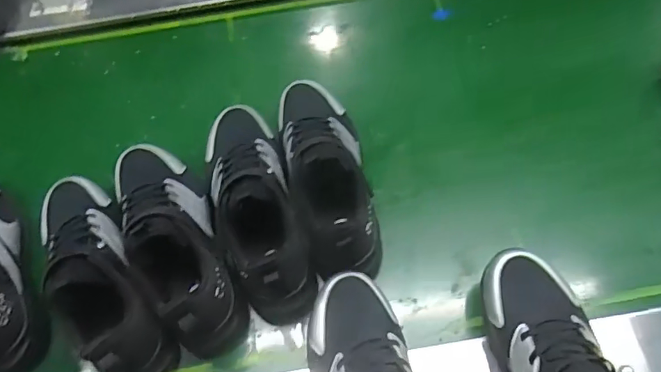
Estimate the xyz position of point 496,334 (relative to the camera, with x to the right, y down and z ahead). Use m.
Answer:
(0.164, 0.146, 0.493)

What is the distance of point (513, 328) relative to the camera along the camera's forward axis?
18.49 inches

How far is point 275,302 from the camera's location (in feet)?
1.813

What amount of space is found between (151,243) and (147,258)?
16 millimetres

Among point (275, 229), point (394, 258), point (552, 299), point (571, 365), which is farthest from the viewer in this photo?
point (394, 258)

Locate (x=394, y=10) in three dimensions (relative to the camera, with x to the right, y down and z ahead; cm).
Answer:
(10.3, -28.2, 80.1)

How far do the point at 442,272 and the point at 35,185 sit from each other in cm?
53.3

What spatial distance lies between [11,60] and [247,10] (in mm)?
372

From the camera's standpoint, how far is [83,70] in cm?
75.8

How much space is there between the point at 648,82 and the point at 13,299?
0.892m

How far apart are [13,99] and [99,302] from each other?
35.7 cm

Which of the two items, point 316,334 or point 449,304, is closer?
point 316,334

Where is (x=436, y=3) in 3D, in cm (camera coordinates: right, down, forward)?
(17.0, -29.2, 79.9)

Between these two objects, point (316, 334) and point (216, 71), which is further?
point (216, 71)

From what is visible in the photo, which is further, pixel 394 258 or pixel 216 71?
pixel 216 71

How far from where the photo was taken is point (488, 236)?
1.965 feet

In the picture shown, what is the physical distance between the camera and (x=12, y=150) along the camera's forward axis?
2.292 ft

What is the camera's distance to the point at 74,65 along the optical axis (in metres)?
0.764

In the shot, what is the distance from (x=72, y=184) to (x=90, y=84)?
0.207 metres

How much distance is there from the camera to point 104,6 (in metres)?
0.796

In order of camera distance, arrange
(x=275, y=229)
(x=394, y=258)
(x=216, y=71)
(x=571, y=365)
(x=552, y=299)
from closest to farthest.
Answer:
(x=571, y=365) < (x=552, y=299) < (x=275, y=229) < (x=394, y=258) < (x=216, y=71)

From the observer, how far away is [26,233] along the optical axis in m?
0.615

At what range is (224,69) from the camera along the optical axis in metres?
0.742
